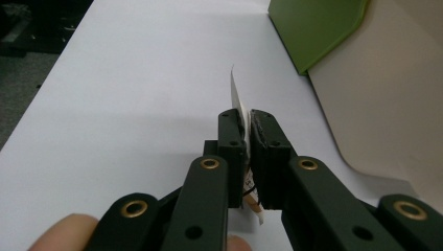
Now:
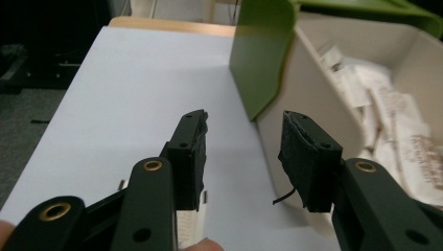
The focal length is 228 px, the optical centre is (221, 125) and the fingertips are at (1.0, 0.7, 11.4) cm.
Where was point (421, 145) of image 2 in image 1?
out of view
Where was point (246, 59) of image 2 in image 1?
[293, 8]
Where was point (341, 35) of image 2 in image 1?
out of view
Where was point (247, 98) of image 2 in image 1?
[292, 53]
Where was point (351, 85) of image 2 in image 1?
out of view
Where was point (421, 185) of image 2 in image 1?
out of view
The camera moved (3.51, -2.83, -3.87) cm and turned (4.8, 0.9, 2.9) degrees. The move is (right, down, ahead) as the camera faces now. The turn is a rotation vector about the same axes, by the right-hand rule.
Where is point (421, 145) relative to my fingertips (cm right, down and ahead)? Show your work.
Match in image 1: out of view, so can't triangulate
Depth by eye ≈ 17.5 cm
Right of the camera ≈ 15.6 cm
Down from the camera ≈ 1.6 cm
From the fingertips = (right, down, depth) - fingertips = (15.6, 1.6, 17.5) - (1.0, 0.7, 11.4) = (14.6, 0.9, 6.1) cm
Between the fingers? no
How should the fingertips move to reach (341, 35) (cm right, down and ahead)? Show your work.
Match in image 1: out of view, so can't triangulate
Depth by eye ≈ 20.1 cm
Right of the camera ≈ 10.7 cm
Down from the camera ≈ -8.1 cm
From the fingertips = (right, down, depth) - fingertips = (10.7, -8.1, 20.1) - (1.0, 0.7, 11.4) = (9.7, -8.8, 8.7) cm
Between the fingers? no
